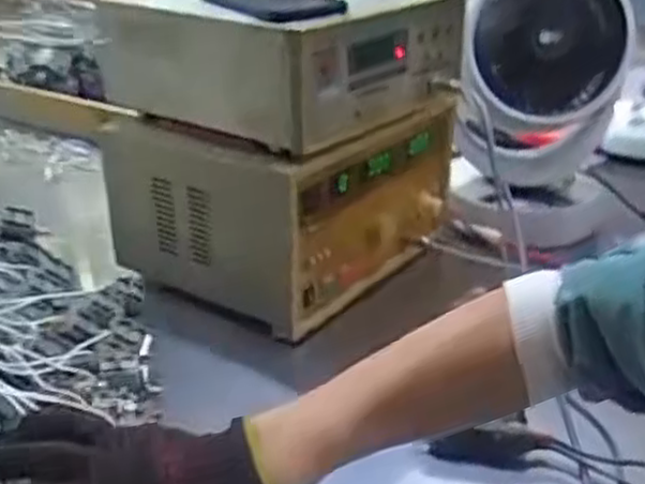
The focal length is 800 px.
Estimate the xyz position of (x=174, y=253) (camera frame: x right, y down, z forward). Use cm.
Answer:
(-15.4, 1.2, 82.8)

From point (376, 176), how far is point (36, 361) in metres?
0.388

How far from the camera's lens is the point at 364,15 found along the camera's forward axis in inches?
29.48

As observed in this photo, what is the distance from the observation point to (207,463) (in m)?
0.481

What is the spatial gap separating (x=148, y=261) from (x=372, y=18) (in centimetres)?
34.0

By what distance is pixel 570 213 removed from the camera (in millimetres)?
993

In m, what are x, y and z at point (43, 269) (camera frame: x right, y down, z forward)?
(-0.278, 0.027, 0.794)

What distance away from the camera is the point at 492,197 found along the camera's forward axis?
997mm

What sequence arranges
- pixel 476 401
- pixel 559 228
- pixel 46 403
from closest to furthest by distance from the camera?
1. pixel 476 401
2. pixel 46 403
3. pixel 559 228

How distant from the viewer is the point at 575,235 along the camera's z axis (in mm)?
1000

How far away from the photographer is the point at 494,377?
0.495 m

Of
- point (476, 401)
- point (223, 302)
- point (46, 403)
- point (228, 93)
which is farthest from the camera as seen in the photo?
point (223, 302)

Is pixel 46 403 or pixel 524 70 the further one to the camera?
pixel 524 70

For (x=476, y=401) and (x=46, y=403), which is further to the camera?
(x=46, y=403)

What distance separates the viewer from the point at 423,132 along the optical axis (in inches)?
34.95

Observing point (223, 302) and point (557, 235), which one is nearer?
point (223, 302)

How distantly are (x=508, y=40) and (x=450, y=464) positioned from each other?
0.594 meters

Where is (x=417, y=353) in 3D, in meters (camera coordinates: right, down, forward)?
(0.059, 0.070, 0.499)

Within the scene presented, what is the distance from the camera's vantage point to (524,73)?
3.407 feet

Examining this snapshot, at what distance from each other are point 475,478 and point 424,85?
417 mm

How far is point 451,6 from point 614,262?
46.2cm

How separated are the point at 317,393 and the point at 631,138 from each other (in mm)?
899

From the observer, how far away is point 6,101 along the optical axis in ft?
4.442
